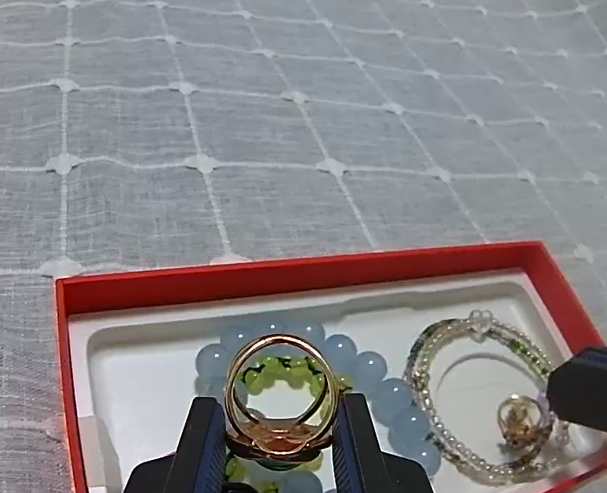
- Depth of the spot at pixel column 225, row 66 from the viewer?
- 36.5 cm.
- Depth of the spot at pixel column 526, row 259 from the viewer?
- 21.8 cm.
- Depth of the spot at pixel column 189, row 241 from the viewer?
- 24.7 cm.
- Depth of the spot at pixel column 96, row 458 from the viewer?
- 13.3 cm.
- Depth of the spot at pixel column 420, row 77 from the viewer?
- 44.3 cm.
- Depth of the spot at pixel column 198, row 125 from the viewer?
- 30.9 cm.
